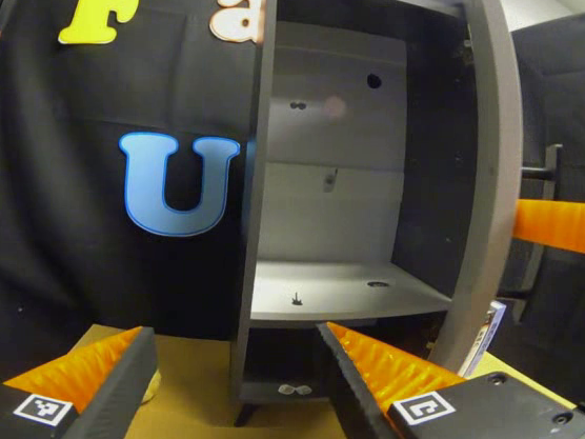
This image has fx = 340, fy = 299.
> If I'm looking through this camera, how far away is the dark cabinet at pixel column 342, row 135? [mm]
around 754 millimeters
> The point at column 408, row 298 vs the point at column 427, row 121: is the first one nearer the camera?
yes
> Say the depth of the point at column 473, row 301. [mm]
around 480 millimeters
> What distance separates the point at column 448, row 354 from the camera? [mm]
around 511 millimeters
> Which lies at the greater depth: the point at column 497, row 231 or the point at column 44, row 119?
the point at column 44, row 119
